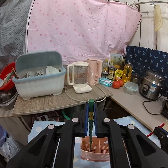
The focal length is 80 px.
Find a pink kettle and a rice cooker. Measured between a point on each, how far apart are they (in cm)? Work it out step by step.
Pink kettle: pixel (94, 71), depth ≈ 72.3 cm
Rice cooker: pixel (151, 86), depth ≈ 58.6 cm
Offset in the image plane ≈ 55.2 cm
Depth offset = 72.3 - 58.6 = 13.7 cm
Straight-line distance = sqrt(offset in the image plane^2 + depth offset^2) = sqrt(55.2^2 + 13.7^2) = 56.9 cm
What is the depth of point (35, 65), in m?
0.57
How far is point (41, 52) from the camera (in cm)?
48.2
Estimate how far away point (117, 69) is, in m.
0.98
